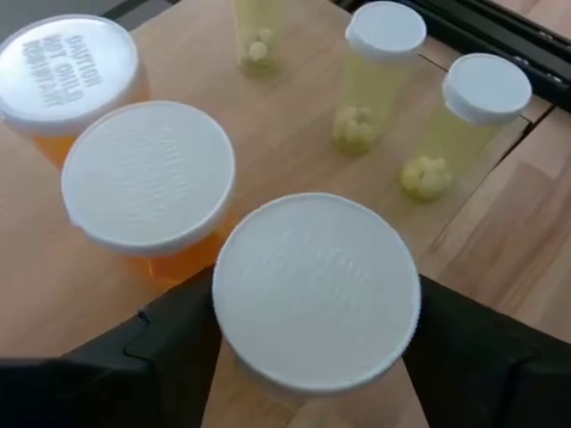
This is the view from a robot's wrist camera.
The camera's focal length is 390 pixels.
closest to lens, the surface at [78, 105] or the orange bottle at pixel [315, 292]: The orange bottle at pixel [315, 292].
lens-to-surface at [524, 60] distance: 404 mm.
closest to lens, the surface at [535, 61] or the surface at [235, 389]: The surface at [235, 389].
measured distance the surface at [535, 61] to the orange bottle at pixel [315, 292]: 440 mm.
the surface at [486, 61]/the surface at [430, 202] farther from lens: The surface at [430, 202].
